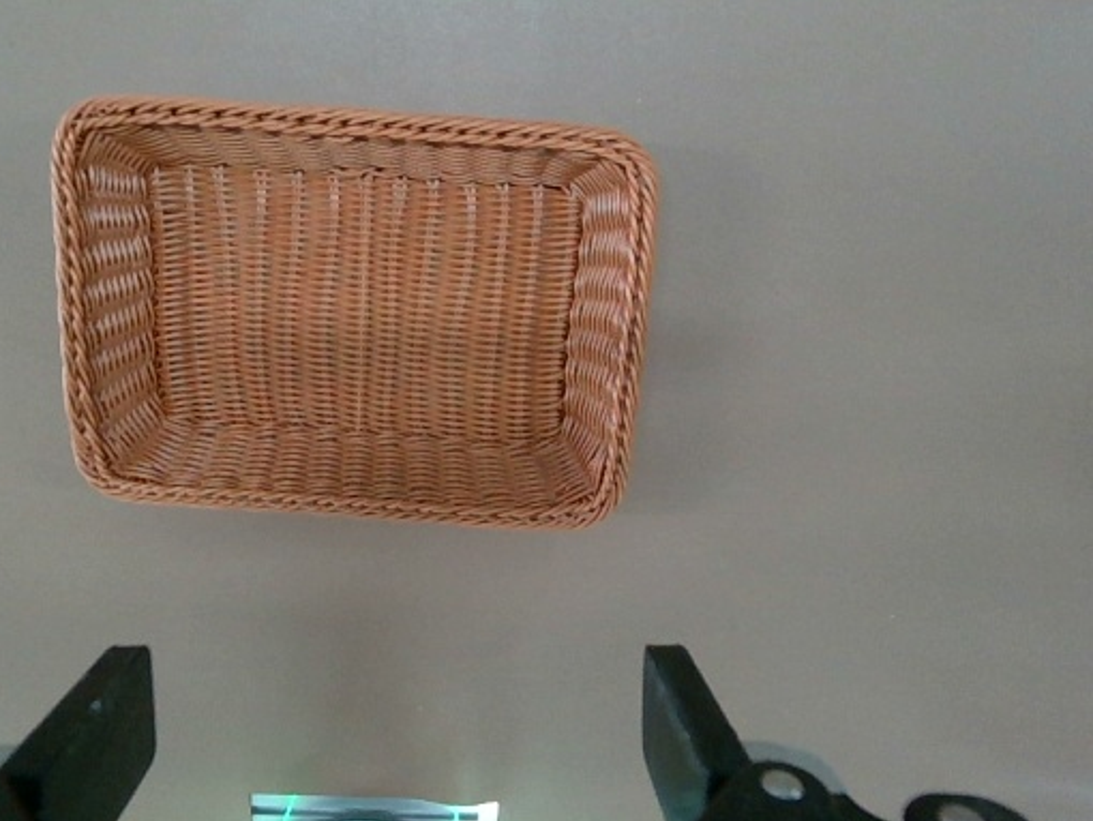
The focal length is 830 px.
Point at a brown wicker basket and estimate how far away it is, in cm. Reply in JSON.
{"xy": [333, 309], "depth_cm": 55.1}
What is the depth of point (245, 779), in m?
0.648
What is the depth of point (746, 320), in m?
0.553
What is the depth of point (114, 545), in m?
0.599
